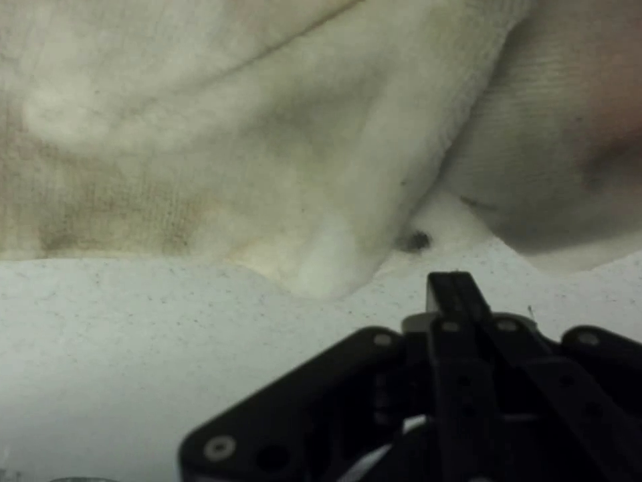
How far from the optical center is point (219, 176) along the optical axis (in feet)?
0.572

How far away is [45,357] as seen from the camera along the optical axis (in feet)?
0.945

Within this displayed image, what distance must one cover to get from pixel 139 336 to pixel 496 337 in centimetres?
20.9

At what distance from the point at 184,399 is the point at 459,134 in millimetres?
285

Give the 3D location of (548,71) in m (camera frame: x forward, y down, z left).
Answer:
(0.137, -0.049, -0.065)

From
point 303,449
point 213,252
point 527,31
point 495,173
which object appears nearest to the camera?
point 303,449

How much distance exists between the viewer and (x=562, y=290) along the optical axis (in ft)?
0.795

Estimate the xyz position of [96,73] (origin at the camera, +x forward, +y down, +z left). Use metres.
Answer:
(0.142, -0.047, 0.062)

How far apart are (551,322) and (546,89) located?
17.4cm

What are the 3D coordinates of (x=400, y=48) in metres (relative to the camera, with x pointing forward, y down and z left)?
(0.132, -0.052, -0.021)

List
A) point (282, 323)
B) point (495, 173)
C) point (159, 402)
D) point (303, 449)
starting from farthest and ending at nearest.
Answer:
point (159, 402) → point (282, 323) → point (495, 173) → point (303, 449)

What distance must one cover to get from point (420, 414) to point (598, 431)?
5.3cm

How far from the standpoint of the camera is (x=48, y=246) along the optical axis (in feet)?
0.645

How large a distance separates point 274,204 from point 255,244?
27 millimetres

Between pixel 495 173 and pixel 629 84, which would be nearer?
pixel 629 84

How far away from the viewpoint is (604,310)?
0.261 m

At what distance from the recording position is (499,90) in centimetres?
14.3

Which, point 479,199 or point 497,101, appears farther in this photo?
point 479,199

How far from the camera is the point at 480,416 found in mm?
86

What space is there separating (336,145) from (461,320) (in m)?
0.070

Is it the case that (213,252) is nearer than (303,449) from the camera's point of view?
No

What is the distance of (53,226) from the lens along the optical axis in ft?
0.624

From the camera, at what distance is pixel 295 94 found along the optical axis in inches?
5.73
